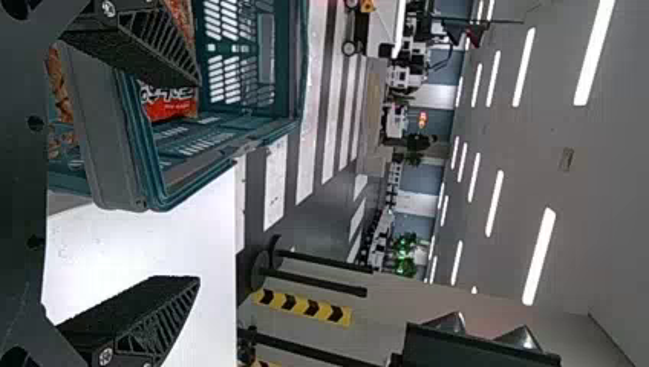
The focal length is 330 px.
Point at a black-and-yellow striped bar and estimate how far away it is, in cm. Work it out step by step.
Pixel: (305, 308)
Opposite edges: (253, 296), (351, 318)
Apparent size = √((351 - 253)² + (318 - 296)²) = 100 px
Real size ≈ 80.1 cm
Depth = focal length × real size / apparent size = 330 × 80.1 / 100 = 264.3 cm
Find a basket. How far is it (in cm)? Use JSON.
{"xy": [149, 162], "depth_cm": 20.6}
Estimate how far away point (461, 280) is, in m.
7.650
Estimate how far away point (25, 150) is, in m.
0.114
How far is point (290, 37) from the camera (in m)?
0.430
